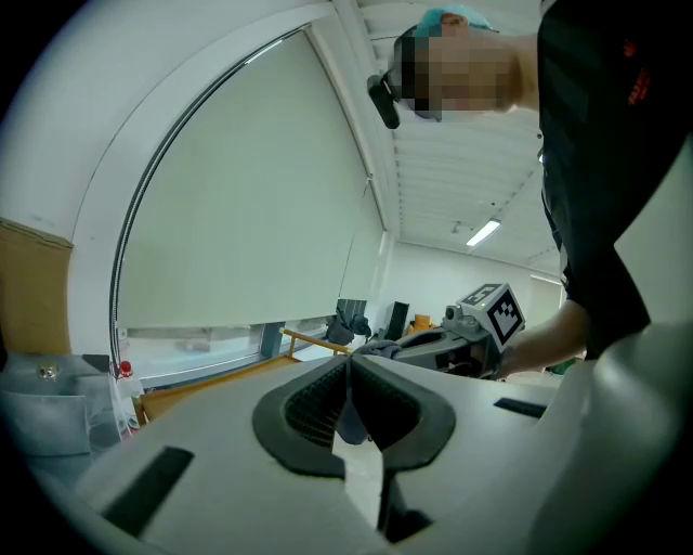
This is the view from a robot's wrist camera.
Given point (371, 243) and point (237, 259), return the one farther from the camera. Point (371, 243).
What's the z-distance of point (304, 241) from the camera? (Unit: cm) 111 cm.
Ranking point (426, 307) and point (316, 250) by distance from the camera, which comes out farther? Point (426, 307).
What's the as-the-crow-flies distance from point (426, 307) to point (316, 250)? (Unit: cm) 340 cm.
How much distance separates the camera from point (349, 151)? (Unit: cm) 146 cm.
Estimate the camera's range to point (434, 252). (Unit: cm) 404 cm.
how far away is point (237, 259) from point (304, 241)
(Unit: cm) 52 cm.
